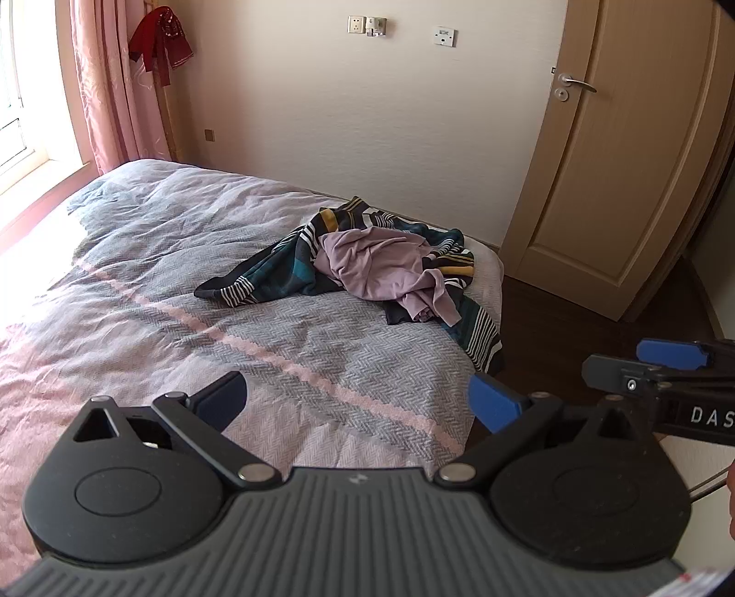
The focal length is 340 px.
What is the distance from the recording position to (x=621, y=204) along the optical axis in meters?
1.122

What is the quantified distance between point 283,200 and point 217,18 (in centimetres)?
139.5

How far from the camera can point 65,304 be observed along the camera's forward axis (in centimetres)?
59.9

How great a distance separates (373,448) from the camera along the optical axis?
456 millimetres

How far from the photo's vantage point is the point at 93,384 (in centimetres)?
48.7

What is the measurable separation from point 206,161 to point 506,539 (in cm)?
239.4

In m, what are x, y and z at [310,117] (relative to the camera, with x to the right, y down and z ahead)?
(-0.240, -0.892, 1.563)

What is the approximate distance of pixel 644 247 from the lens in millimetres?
1151

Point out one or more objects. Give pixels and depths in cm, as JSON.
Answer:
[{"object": "crumpled lilac garment", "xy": [386, 271], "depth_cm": 66.6}, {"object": "red cloth", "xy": [158, 41], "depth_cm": 120.9}, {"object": "closed wooden door", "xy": [619, 160], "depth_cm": 101.5}, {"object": "bed", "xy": [206, 331], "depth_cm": 60.0}]

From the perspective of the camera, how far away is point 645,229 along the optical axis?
1124 mm

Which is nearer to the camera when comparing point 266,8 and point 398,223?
point 398,223

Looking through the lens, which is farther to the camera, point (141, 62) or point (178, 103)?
point (178, 103)

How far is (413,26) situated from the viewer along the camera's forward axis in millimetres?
1095

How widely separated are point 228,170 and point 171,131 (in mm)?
472

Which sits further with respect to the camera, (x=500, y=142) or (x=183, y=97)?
(x=183, y=97)

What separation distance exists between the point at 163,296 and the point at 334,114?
126.9 centimetres

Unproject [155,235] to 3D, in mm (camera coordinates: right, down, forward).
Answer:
(-534, -156, 786)

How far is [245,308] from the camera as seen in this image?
0.649 meters
